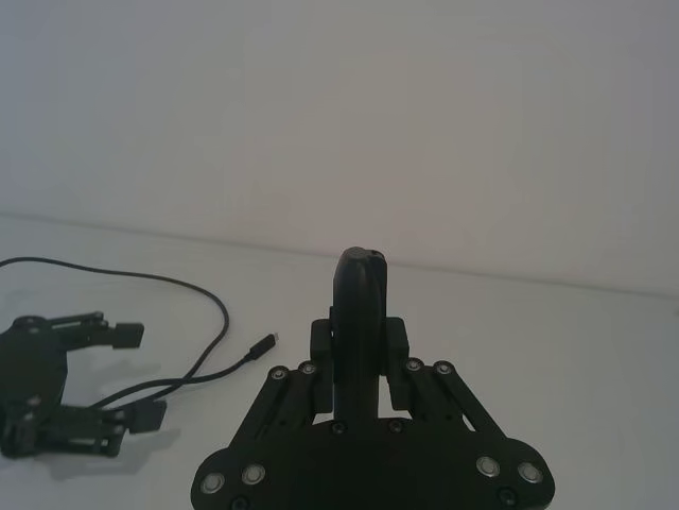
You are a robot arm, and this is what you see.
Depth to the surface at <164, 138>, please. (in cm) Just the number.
55.2

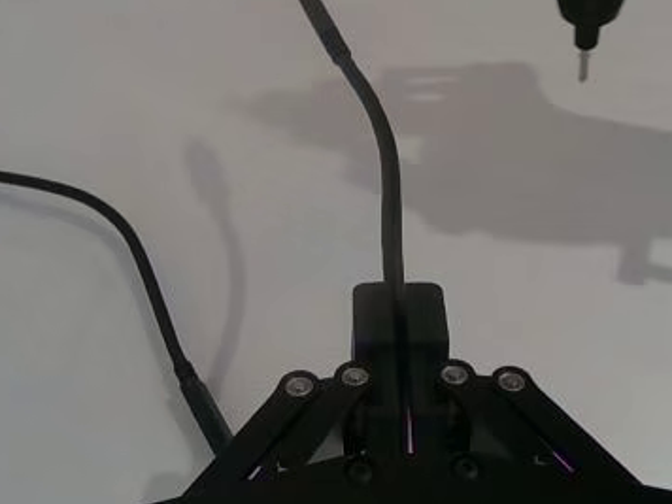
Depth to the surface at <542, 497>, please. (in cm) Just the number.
10.9

